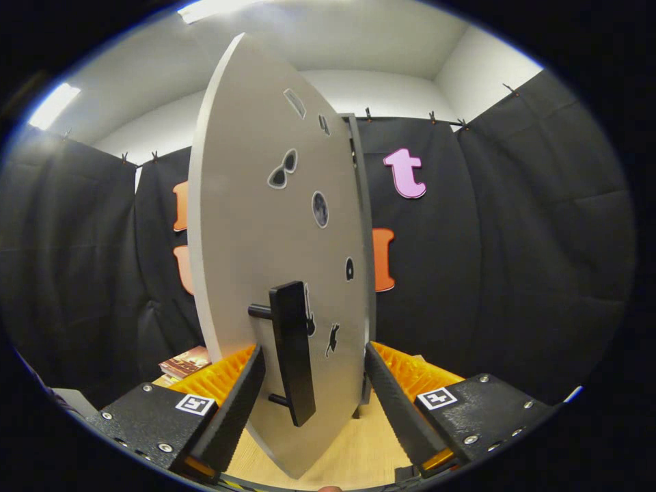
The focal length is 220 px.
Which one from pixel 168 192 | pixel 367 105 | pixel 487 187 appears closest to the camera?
pixel 487 187

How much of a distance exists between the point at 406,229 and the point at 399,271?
21.1 centimetres

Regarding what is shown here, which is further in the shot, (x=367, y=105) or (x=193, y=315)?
(x=367, y=105)

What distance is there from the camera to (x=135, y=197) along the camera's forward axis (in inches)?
36.30

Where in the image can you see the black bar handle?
(292,352)

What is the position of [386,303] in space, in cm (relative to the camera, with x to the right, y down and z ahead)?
(25.9, 28.4, 93.2)

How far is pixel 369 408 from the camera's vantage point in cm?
53.8

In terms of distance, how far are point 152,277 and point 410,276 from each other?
4.217 ft

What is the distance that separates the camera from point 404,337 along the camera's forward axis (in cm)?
91.3

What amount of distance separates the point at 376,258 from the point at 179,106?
1.785 metres

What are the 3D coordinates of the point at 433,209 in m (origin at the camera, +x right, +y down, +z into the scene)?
(0.471, -0.189, 0.911)

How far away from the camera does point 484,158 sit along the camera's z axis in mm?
796

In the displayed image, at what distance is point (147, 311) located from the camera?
2.828 feet

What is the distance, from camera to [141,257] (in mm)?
900

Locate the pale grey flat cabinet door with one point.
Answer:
[252, 225]

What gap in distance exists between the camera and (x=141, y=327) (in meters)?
0.795

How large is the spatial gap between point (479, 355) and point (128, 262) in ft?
6.261

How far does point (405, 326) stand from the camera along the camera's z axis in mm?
915
